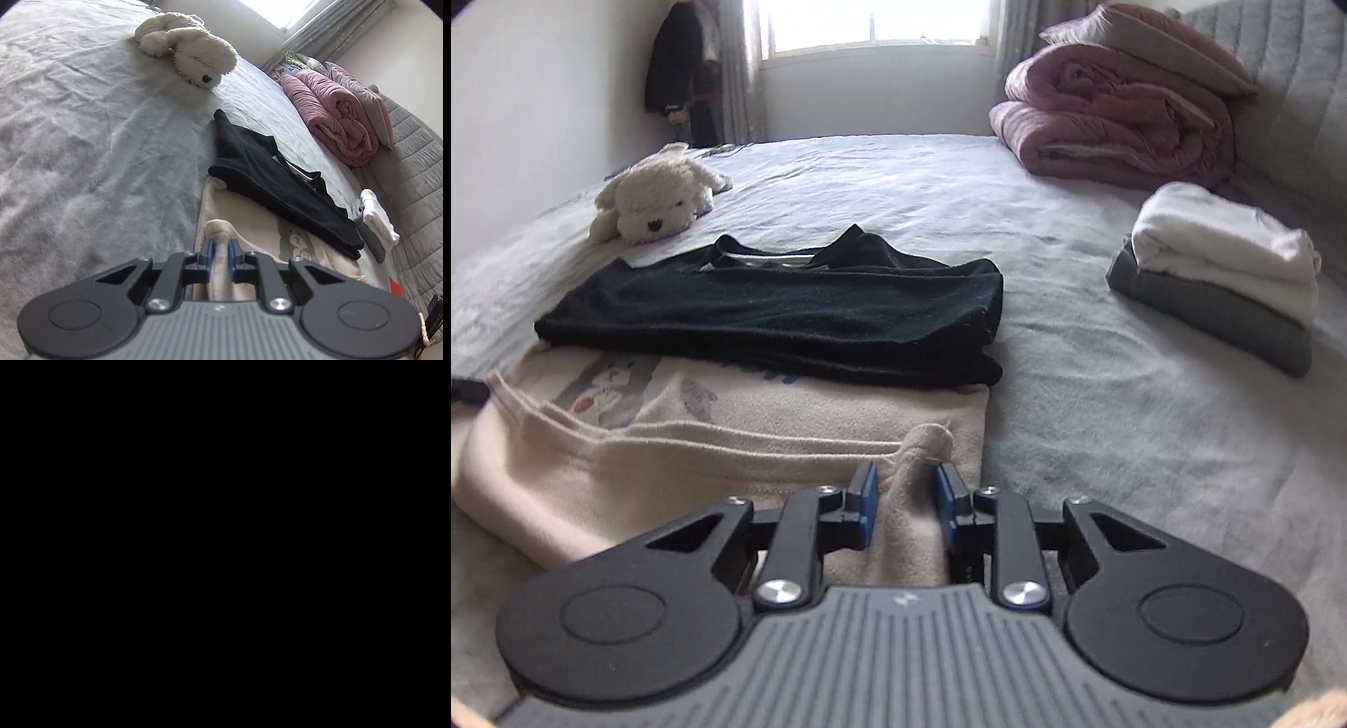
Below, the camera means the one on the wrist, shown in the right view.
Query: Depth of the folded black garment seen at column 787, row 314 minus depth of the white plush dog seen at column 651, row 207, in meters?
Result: -0.194
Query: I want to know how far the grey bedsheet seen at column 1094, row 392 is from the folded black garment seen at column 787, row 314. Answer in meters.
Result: 0.197
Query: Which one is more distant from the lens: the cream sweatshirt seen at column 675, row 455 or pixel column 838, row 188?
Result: pixel column 838, row 188
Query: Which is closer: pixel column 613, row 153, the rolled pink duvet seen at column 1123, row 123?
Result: rolled pink duvet seen at column 1123, row 123
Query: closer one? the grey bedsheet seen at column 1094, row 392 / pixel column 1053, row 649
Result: pixel column 1053, row 649
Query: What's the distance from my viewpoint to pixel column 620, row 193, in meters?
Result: 0.439
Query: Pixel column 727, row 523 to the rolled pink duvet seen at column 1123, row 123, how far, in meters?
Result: 0.943
